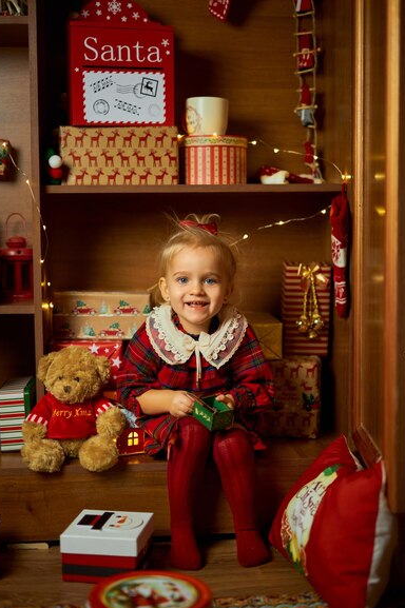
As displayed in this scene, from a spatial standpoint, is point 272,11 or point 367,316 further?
point 272,11

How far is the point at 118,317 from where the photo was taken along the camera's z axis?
219 centimetres

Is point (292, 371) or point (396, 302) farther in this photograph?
point (292, 371)

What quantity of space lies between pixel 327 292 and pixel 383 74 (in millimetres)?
797

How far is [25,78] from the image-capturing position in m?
2.31

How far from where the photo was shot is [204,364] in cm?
200

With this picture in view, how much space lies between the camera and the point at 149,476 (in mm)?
1939

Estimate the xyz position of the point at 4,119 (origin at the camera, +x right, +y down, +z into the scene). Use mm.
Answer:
(-580, -541, 2321)

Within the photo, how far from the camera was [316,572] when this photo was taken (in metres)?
1.59

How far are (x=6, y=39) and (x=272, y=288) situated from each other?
1.05 m

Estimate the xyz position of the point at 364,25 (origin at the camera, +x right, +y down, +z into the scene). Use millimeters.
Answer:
(379, -652, 1850)

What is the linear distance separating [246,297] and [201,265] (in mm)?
524

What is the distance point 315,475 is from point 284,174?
864mm

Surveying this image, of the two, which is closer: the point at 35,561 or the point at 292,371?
the point at 35,561

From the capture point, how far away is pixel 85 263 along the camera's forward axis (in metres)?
2.41

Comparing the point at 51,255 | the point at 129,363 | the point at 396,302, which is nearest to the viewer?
the point at 396,302

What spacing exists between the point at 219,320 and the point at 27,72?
3.09 feet

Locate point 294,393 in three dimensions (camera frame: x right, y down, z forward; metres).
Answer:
(0.26, 0.25, 2.19)

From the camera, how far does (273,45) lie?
235cm

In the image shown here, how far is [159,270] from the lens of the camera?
6.77 feet

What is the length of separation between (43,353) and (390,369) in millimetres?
994

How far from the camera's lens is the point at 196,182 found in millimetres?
2151

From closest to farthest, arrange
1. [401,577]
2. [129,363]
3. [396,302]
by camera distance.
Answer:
[396,302] < [401,577] < [129,363]
